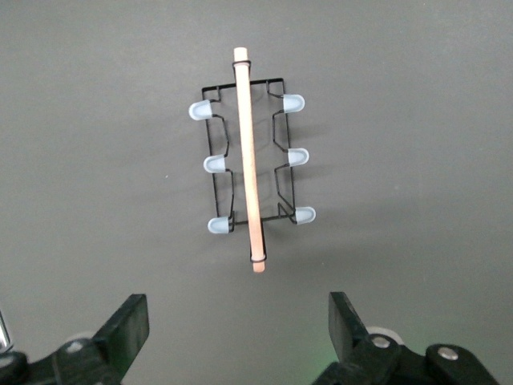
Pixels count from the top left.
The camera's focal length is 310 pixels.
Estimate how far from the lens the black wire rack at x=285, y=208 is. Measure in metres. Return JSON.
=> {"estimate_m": 0.533}
